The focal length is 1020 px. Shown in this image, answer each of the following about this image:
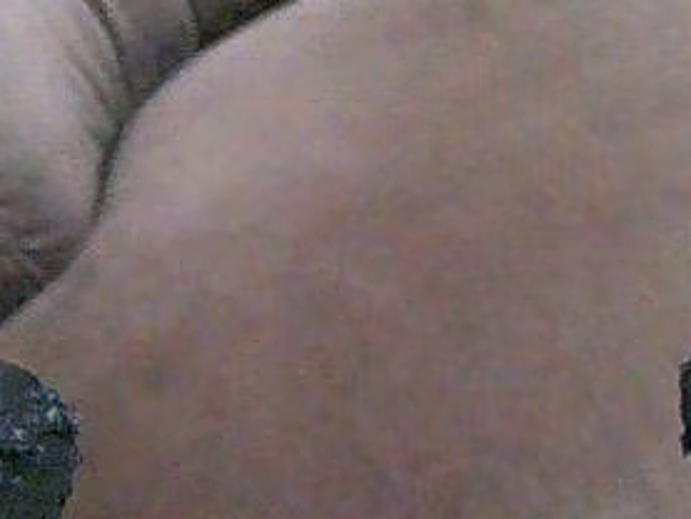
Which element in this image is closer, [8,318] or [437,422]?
[437,422]

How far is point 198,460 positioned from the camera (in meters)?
0.370

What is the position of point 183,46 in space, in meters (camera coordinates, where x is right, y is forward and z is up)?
(-0.105, 0.669, 0.138)

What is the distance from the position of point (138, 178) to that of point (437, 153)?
0.176 meters

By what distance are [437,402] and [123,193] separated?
245 millimetres

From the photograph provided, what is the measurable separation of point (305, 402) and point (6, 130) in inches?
7.59

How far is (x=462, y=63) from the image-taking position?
513mm

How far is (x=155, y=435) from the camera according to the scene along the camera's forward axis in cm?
38.3

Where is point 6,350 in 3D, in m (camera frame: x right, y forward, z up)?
(-0.153, 0.451, -0.041)

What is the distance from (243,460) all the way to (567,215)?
156mm

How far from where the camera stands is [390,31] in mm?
576

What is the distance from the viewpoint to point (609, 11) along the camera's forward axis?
51.7 cm

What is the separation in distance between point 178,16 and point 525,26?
240mm

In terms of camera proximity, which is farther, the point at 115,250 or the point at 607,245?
the point at 115,250

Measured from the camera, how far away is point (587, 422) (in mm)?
340

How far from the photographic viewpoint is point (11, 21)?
0.477 metres

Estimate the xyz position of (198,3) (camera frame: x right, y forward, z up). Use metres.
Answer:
(-0.096, 0.672, 0.166)

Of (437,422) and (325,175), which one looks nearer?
(437,422)

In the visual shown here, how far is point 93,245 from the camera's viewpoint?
1.619 ft

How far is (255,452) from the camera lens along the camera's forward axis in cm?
36.4

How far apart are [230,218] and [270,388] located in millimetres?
111
